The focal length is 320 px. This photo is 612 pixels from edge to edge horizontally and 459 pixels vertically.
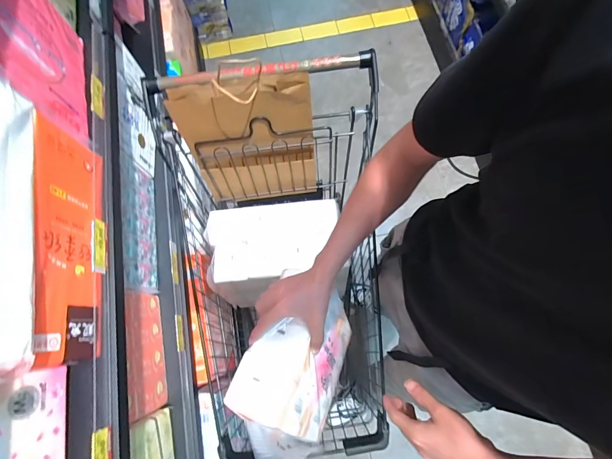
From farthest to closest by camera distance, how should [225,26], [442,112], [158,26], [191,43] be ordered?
[225,26], [191,43], [158,26], [442,112]

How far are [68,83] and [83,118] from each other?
67mm

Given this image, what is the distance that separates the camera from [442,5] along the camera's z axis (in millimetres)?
1530

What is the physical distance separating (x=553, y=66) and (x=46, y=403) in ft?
2.32

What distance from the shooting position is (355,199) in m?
0.45

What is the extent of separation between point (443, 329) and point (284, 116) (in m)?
0.45

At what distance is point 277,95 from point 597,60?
1.537 ft

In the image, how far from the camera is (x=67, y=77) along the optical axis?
2.062 feet

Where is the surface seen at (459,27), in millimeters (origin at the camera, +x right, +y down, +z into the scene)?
(681, -900, 1430)

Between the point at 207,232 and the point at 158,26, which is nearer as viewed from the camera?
the point at 207,232

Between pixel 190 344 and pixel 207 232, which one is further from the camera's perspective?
pixel 190 344

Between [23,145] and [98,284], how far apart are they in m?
0.24

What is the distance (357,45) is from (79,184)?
1.62 meters

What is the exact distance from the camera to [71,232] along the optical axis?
52.4cm

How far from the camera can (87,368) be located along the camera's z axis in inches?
22.01

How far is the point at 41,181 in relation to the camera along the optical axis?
485mm

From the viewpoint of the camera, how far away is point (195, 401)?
2.837 ft

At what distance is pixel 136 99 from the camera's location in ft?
3.05

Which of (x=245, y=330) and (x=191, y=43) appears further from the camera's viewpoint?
(x=191, y=43)

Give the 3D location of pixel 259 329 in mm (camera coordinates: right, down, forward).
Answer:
(-71, 152, 492)

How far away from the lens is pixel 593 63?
177mm

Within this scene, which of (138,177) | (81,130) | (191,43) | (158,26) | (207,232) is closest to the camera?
(81,130)

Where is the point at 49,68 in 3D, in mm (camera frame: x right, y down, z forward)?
(-466, -293, 585)
